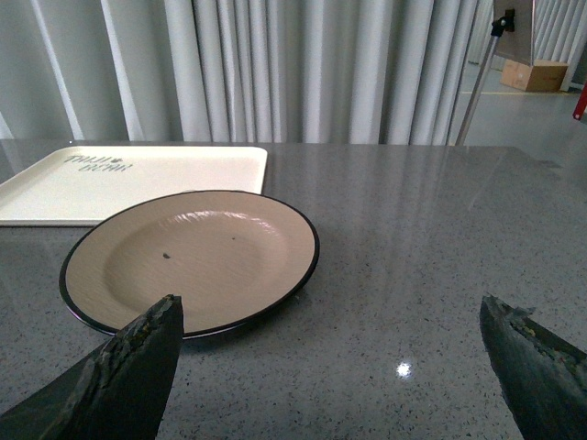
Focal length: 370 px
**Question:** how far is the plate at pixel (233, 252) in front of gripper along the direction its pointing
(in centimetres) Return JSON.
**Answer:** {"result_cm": 23}

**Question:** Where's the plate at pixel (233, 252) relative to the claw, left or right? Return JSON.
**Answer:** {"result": "left"}

